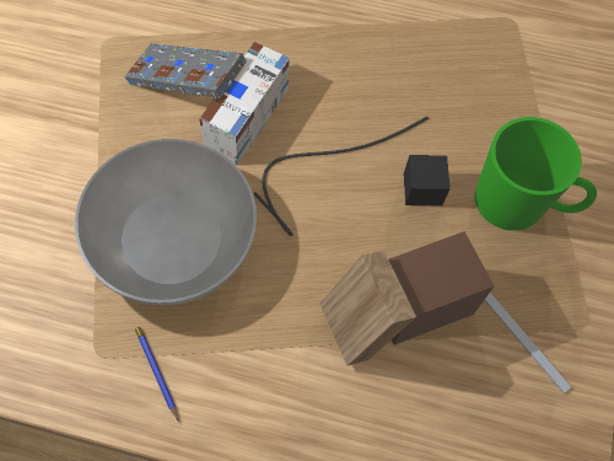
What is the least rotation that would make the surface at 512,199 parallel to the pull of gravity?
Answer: 4 degrees
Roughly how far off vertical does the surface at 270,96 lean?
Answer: 1 degree
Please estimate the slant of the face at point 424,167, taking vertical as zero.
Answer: 90 degrees
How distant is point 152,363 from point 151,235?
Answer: 154 millimeters
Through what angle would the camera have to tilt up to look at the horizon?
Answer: 65 degrees
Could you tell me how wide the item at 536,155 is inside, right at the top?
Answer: 88 millimeters
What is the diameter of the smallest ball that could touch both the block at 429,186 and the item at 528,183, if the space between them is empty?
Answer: 36 millimeters
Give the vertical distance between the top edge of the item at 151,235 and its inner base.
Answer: 56 millimeters
